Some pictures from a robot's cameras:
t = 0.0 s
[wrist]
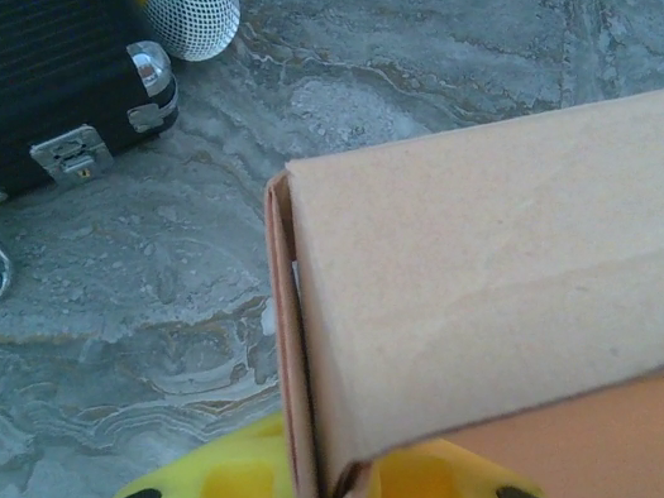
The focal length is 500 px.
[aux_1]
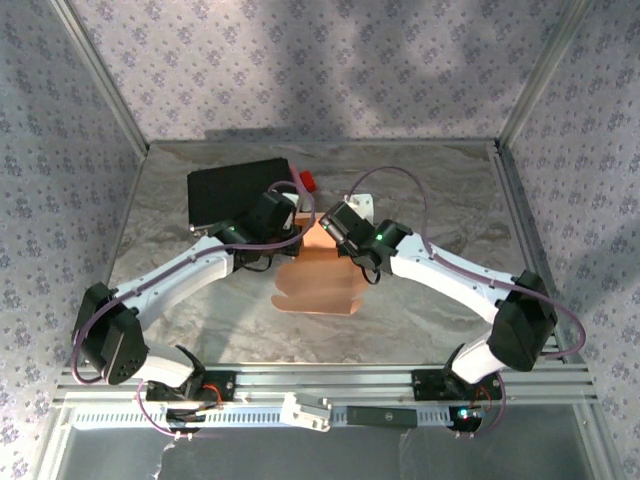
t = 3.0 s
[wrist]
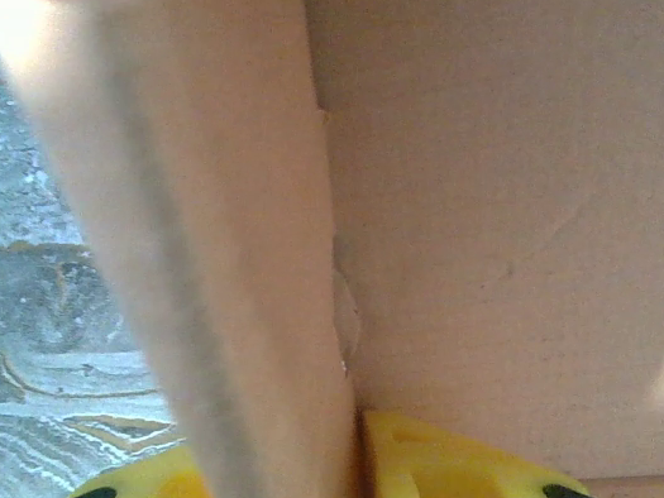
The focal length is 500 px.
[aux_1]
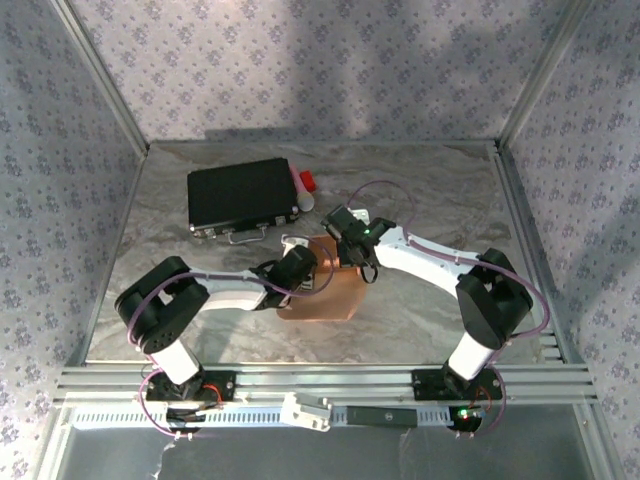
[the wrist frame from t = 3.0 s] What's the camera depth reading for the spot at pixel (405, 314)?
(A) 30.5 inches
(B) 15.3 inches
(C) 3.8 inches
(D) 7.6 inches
(C) 3.8 inches
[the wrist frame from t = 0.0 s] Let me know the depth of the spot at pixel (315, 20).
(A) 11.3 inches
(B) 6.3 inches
(A) 11.3 inches
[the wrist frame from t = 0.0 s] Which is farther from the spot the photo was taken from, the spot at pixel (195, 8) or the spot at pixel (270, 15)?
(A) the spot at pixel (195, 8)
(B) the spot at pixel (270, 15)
(B) the spot at pixel (270, 15)
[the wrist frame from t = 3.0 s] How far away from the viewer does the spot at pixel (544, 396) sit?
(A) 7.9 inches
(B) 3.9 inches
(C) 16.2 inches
(B) 3.9 inches
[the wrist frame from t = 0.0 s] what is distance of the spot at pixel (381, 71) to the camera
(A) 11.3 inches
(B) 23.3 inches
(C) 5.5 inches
(A) 11.3 inches
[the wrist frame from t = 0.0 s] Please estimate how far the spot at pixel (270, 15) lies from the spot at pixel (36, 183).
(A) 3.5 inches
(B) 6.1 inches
(B) 6.1 inches
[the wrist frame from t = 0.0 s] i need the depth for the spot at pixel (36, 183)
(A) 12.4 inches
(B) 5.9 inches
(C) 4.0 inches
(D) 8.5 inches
(D) 8.5 inches
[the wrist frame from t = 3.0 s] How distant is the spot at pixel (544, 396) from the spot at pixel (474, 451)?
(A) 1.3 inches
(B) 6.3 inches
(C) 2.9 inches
(A) 1.3 inches
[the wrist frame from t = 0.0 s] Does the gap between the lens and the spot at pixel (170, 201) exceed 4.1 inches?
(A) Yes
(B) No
(A) Yes
